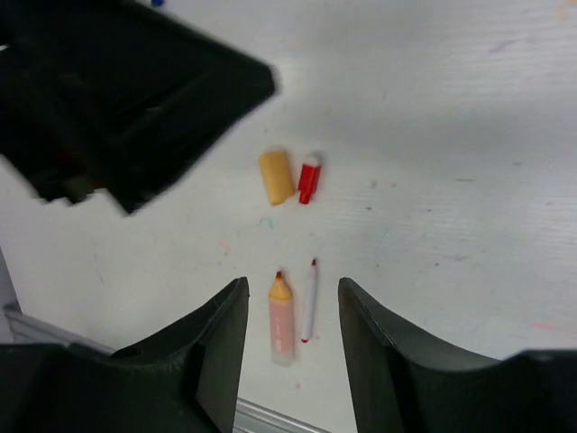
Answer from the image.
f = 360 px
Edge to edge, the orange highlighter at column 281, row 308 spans 2.1 centimetres.
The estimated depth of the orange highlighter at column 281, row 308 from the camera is 32.7 centimetres.
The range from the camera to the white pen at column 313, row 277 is 31.5 centimetres.
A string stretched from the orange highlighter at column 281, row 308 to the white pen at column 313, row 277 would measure 4.4 centimetres.
